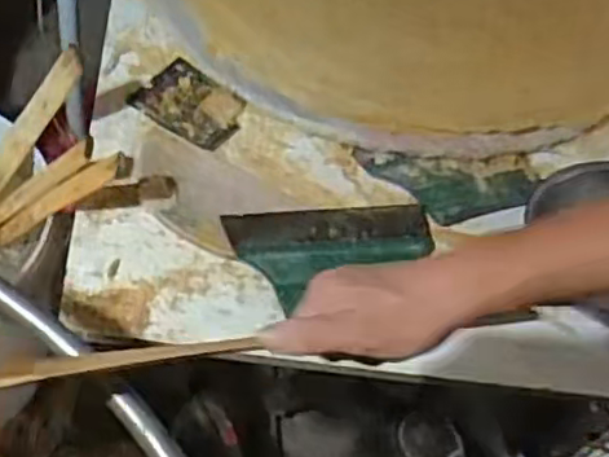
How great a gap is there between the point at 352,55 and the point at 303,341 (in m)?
0.518

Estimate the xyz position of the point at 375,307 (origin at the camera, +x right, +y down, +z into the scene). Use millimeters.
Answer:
(37, 44, 504)

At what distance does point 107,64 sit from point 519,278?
0.557m

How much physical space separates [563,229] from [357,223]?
0.329 metres

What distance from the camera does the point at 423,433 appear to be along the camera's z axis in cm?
121.9

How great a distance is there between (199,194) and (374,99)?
9.81 inches

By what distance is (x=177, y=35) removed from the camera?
36.11 inches

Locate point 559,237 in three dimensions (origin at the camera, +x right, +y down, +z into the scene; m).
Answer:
(0.133, 0.002, 0.494)

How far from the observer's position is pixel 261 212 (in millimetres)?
803

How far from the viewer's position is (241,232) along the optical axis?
0.778 meters

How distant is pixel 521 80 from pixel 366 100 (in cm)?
18.3

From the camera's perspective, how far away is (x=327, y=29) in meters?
0.964

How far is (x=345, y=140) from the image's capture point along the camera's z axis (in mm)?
878

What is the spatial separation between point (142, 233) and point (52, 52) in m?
1.118

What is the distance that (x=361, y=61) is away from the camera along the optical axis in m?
0.948

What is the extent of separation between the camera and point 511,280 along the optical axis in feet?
1.604

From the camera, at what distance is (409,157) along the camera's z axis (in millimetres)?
884

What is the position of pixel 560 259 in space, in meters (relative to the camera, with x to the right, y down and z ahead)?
(0.131, 0.014, 0.486)
